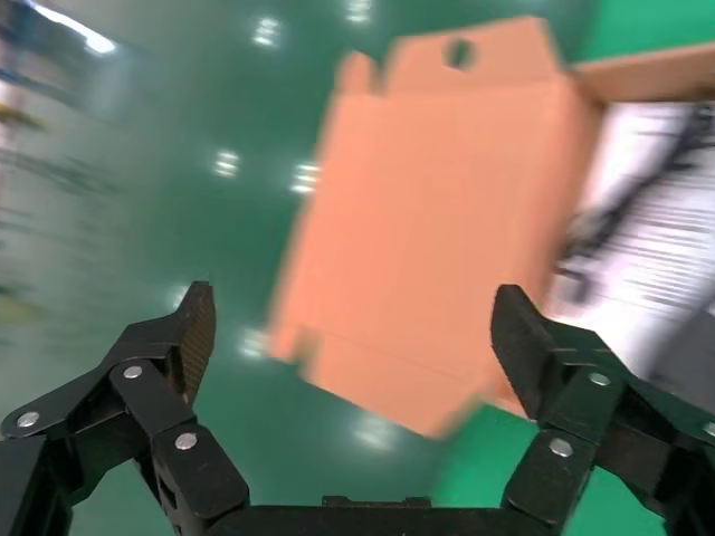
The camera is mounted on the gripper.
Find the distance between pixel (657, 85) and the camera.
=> 31.3 cm
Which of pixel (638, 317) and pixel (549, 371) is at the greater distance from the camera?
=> pixel (638, 317)
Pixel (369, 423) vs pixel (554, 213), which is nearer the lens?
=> pixel (554, 213)
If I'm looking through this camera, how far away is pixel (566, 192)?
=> 34.6 cm
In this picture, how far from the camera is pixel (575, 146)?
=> 34.5 cm
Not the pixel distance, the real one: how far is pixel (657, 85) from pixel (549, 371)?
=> 27.1 cm
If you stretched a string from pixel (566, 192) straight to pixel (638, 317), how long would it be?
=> 9.5 cm
